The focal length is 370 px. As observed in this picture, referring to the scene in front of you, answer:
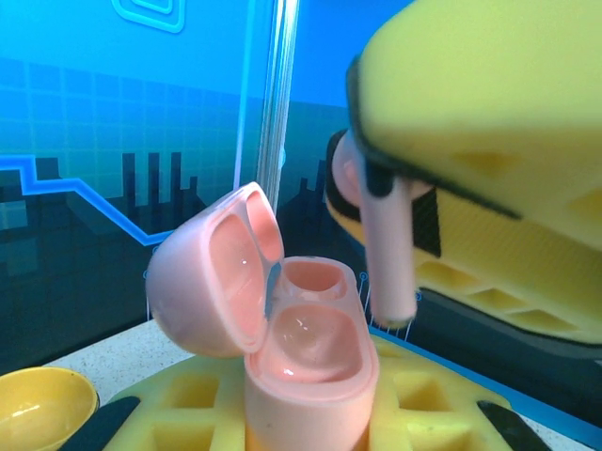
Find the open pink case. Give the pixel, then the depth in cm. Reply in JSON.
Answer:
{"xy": [212, 283], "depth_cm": 5.4}

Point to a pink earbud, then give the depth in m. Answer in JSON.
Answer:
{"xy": [386, 254], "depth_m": 0.046}

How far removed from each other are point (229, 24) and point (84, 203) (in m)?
0.39

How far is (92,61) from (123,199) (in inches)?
7.68

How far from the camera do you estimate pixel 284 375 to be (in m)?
0.06

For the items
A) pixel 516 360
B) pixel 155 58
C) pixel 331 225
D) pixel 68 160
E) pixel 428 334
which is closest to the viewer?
pixel 68 160

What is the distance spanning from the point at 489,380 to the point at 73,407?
0.62 meters

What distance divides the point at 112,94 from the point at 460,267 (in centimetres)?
56.3

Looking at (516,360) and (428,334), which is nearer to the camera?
(516,360)

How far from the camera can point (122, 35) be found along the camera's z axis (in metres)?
0.50

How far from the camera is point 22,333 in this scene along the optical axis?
48.8 cm

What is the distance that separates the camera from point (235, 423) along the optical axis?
0.06 m

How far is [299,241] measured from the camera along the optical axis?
80.6 centimetres

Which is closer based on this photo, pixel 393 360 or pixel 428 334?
pixel 393 360

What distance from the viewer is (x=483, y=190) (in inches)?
1.56

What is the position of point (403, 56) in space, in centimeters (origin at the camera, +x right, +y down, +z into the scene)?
(1.1, -1.8, 3.9)

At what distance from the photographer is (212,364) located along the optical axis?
2.93 inches

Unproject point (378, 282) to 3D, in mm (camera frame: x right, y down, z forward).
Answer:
(10, 7, 47)

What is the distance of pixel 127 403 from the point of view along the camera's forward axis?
63 millimetres

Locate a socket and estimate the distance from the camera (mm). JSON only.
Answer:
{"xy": [313, 275], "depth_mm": 97}
